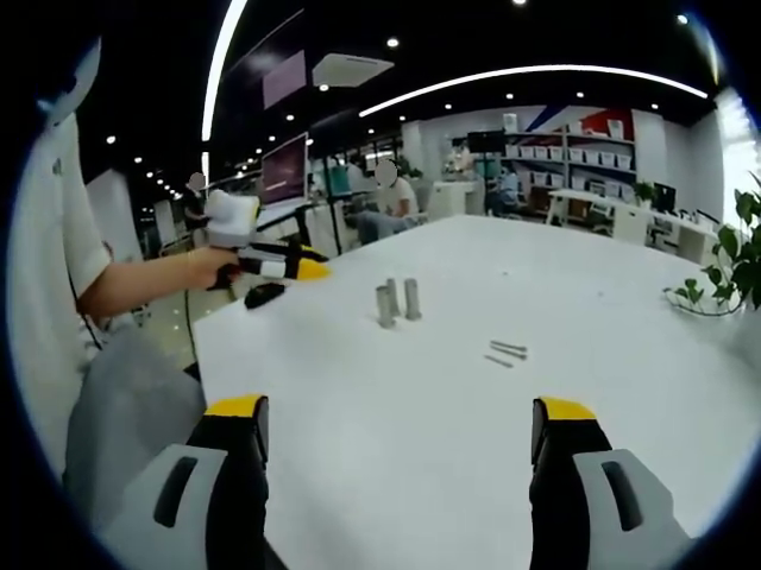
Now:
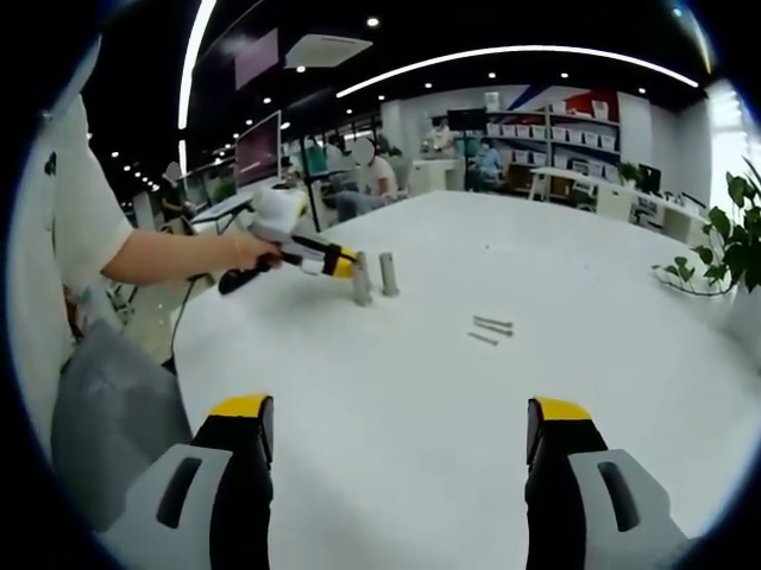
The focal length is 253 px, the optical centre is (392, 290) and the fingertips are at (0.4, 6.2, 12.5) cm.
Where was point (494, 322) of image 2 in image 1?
[509, 346]
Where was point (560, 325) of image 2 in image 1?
[571, 349]
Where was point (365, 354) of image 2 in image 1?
[387, 373]
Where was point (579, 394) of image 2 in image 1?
[586, 402]
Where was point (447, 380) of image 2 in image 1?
[464, 399]
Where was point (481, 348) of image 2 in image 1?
[496, 371]
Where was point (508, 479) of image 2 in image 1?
[513, 489]
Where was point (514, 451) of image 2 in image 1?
[520, 464]
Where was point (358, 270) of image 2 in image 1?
[385, 294]
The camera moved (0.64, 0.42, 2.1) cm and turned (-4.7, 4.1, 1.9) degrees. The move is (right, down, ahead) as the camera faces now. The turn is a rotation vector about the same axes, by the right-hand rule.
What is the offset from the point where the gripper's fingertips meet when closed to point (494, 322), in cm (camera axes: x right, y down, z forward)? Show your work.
In image 1: (509, 346)
Lens distortion: small
Corrected for the turn = (509, 346) rotated by (4.7, -4.1, -1.9) degrees = (488, 320)
Disparity in x = 488 - 494 = -6 px, too small to triangulate
Estimated depth ≈ 30.2 cm
Right of the camera ≈ 12.9 cm
Down from the camera ≈ 4.1 cm
From the fingertips = (right, down, depth) - fingertips = (12.9, 4.1, 30.2) - (0.4, 6.2, 12.5) = (12.5, -2.1, 17.7) cm
If I closed now, would that point be between the fingertips? no
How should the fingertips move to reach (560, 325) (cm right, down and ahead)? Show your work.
In image 1: (571, 349)
Lens distortion: too large to triangulate
Estimated depth ≈ 27.4 cm
Right of the camera ≈ 21.8 cm
Down from the camera ≈ 4.6 cm
From the fingertips = (right, down, depth) - fingertips = (21.8, 4.6, 27.4) - (0.4, 6.2, 12.5) = (21.4, -1.6, 14.9) cm
If I closed now, would that point be between the fingertips? no
